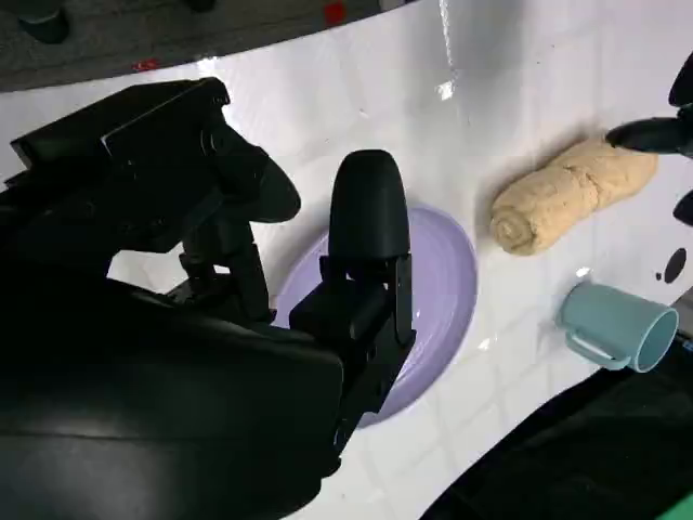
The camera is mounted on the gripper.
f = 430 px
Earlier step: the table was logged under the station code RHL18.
From pixel (452, 390), how far is the towel @ (563, 192)?
Answer: ~9.2in.
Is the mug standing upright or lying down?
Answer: Lying on its side
I'd like the distance from the camera to pixel (524, 118).
Answer: ~14.8in.
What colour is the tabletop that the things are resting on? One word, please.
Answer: White
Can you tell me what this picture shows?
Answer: A black robotic gripper is above a shiny white table holding a purple dish, a rolled-up tan cloth and a light teal mug.
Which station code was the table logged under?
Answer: The table was logged under station code RHL18.
